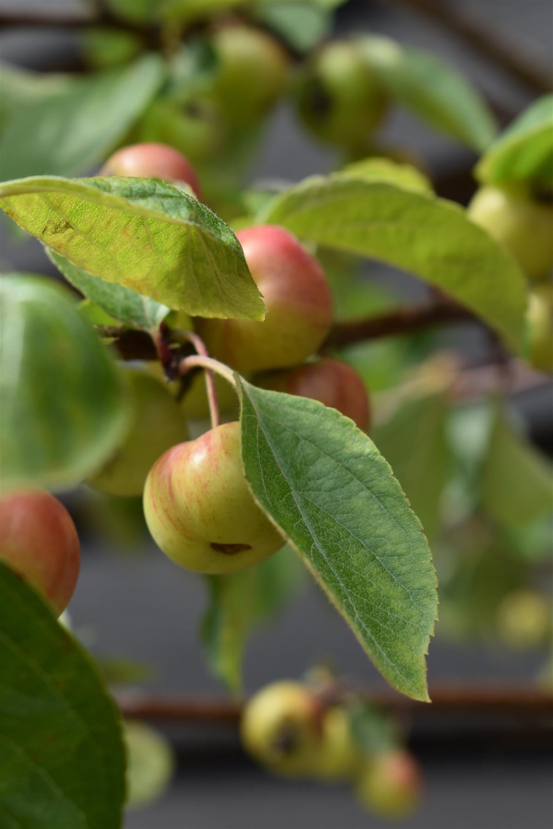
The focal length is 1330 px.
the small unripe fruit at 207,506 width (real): 2.6 centimetres
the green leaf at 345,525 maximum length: 6.6 centimetres
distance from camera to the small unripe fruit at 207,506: 24.3 centimetres
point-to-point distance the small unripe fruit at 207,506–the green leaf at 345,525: 2.5 centimetres
